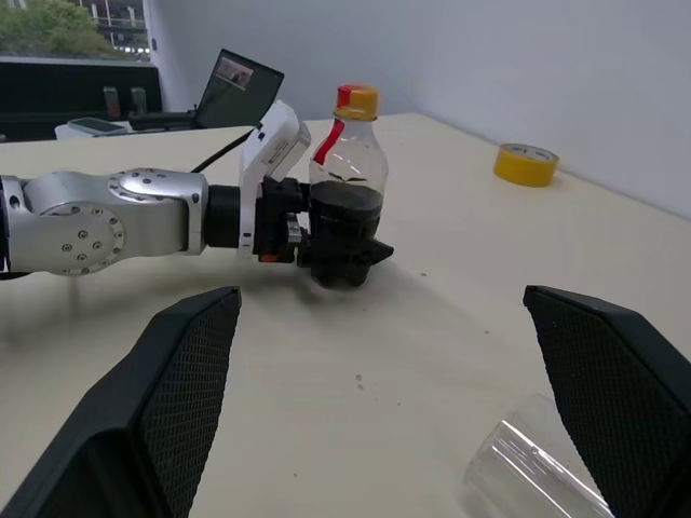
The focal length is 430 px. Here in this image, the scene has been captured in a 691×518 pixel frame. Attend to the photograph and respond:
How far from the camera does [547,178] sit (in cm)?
61.9

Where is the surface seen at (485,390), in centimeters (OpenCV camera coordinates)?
(9.6, 8.6, 28.0)

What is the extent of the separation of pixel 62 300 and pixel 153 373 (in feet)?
0.991

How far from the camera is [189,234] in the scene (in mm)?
295

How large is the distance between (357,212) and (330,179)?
3.1cm

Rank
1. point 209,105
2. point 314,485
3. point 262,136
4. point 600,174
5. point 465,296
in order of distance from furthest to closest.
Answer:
point 209,105, point 600,174, point 465,296, point 262,136, point 314,485

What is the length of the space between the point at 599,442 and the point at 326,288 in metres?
0.287

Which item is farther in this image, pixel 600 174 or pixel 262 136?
pixel 600 174

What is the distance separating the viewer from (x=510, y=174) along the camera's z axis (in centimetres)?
62.5

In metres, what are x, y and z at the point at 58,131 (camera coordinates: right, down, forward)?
(-0.639, -0.292, 0.954)

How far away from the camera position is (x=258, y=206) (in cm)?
29.7

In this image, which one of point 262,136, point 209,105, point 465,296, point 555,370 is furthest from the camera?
point 209,105

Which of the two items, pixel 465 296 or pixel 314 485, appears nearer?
pixel 314 485

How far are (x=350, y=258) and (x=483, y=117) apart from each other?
586 mm

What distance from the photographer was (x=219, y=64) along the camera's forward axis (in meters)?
1.005

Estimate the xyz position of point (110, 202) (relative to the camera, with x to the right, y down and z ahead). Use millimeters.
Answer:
(-143, -36, 262)

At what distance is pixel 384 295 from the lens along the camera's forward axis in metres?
0.356

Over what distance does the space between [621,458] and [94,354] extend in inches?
11.34

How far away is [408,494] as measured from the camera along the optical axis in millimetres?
216

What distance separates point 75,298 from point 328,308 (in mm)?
189

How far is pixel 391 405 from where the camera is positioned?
26.2 centimetres

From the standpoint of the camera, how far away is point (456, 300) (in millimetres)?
360
